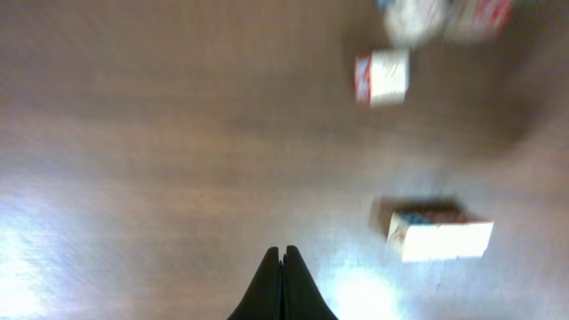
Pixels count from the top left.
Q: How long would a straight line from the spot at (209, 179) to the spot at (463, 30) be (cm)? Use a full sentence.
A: The segment joining the spot at (209, 179) and the spot at (463, 30) has a length of 26.1cm.
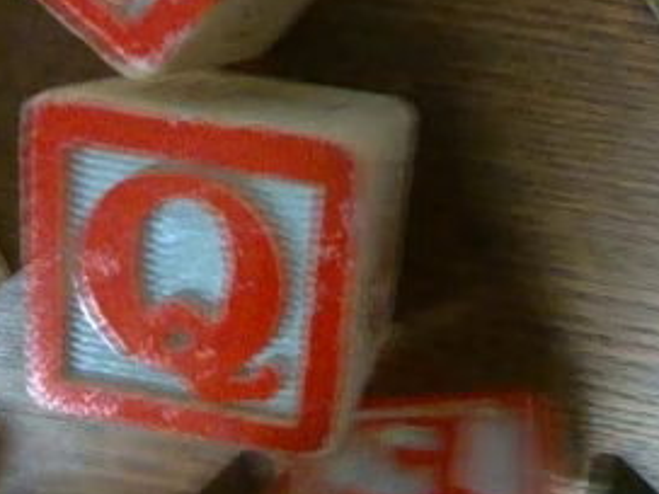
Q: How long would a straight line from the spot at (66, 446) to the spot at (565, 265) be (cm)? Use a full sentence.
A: The segment joining the spot at (66, 446) and the spot at (565, 265) has a length of 7.6cm.
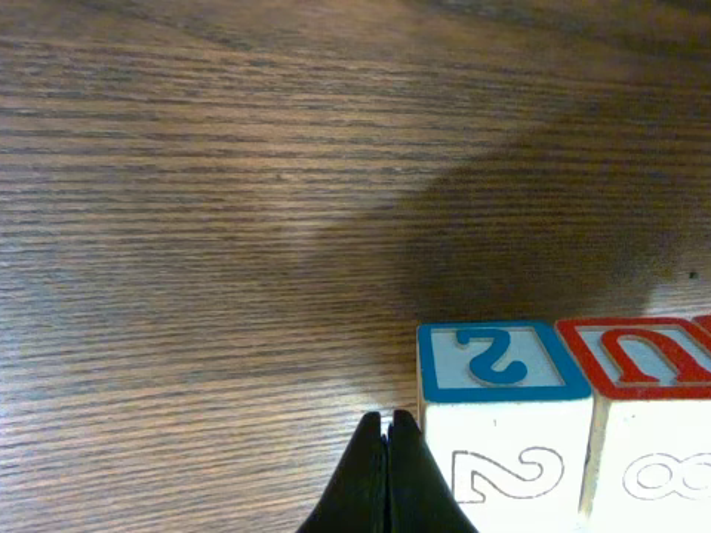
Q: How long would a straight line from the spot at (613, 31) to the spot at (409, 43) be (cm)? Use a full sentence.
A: The segment joining the spot at (613, 31) and the spot at (409, 43) has a length of 4.6cm.
